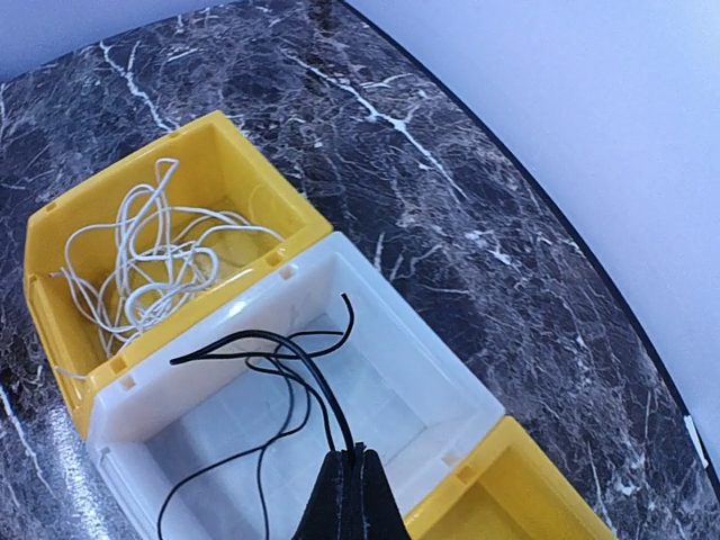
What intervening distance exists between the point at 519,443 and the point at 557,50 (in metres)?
0.329

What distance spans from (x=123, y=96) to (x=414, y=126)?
0.313 m

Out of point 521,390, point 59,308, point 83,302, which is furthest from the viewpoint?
point 521,390

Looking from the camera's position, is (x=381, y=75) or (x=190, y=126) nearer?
(x=190, y=126)

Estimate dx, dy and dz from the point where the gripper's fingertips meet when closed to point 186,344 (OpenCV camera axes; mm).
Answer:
(-71, -20, 62)

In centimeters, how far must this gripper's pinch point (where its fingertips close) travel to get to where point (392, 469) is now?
13.0

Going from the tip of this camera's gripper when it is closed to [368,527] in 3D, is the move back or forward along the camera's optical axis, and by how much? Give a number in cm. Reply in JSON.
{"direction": "back", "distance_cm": 3.3}

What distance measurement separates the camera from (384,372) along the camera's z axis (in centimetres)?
22.7

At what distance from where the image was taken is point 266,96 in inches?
13.93

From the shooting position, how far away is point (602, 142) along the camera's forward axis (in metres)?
0.281

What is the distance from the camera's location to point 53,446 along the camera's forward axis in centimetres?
18.3

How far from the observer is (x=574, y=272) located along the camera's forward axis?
298mm

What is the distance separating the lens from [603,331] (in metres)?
0.274

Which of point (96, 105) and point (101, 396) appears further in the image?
point (96, 105)

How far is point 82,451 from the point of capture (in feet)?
0.611

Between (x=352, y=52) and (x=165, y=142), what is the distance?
299 mm

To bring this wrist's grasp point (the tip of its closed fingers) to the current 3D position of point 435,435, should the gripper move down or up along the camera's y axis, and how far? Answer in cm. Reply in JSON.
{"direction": "down", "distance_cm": 3.4}

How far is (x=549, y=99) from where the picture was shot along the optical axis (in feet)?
1.025

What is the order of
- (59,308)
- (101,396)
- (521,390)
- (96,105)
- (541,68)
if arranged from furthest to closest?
(96,105), (541,68), (521,390), (59,308), (101,396)

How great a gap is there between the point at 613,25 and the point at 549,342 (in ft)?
0.873

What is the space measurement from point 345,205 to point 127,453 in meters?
0.230

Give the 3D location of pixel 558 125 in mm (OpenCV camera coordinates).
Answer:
(202, -141, 317)

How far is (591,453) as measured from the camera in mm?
224

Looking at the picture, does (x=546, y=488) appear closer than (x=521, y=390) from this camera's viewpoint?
Yes

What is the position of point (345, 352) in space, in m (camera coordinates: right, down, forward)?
(-0.002, 0.051, 0.239)

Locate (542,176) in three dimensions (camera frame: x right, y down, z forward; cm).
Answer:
(19.9, -9.8, 35.5)

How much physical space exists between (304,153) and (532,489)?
0.970 feet
